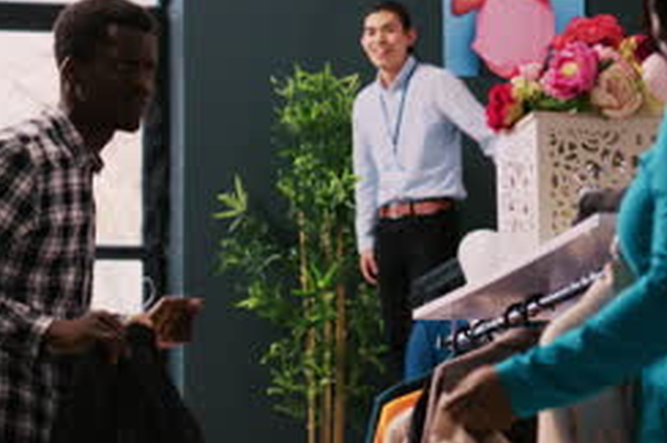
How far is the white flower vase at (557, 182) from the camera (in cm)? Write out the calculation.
Endpoints: (496, 226), (659, 117)
Real size ≈ 40.2 cm
Size in pixels = √((659 - 496)² + (226 - 117)²) = 196 px
Focal length ≈ 1650 px
Distance = focal length · real size / size in pixels = 1650 · 40.2 / 196 = 338.4 cm
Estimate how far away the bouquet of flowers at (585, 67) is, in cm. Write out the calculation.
Endpoints: (486, 118), (663, 97)
Real size ≈ 36.9 cm
Size in pixels = √((663 - 486)² + (118 - 97)²) = 178 px
Distance = focal length · real size / size in pixels = 1650 · 36.9 / 178 = 342.1 cm
